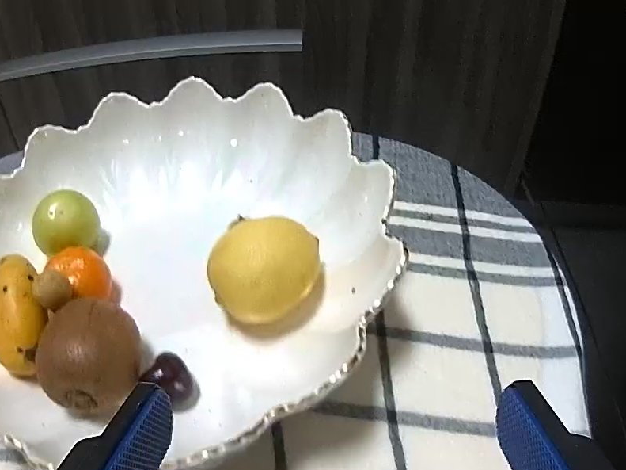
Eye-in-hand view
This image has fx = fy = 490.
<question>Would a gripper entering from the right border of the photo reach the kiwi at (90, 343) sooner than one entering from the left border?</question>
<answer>no</answer>
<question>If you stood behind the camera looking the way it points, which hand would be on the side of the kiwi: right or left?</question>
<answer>left</answer>
